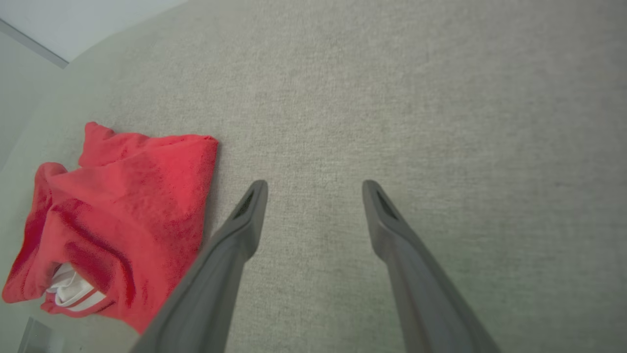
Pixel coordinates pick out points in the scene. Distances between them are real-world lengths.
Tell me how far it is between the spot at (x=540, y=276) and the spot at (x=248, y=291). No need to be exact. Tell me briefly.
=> About 164 mm.
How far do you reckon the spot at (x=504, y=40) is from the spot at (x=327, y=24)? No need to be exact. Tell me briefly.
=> Roughly 138 mm.
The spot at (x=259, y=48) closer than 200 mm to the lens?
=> No
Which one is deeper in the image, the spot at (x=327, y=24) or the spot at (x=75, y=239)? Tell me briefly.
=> Probably the spot at (x=327, y=24).
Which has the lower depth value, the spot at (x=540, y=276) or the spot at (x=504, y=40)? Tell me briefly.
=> Going with the spot at (x=540, y=276).
